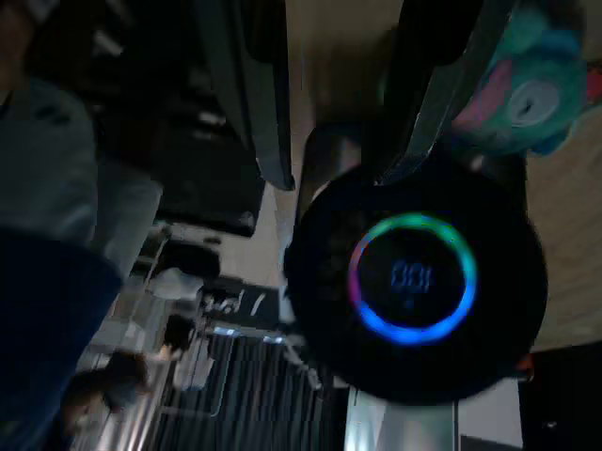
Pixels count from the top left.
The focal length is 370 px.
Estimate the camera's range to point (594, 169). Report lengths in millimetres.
295

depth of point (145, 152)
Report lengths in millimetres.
933

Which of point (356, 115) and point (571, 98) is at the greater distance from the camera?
point (356, 115)

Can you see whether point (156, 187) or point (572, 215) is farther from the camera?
point (156, 187)

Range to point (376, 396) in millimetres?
194

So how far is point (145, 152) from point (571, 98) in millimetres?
921

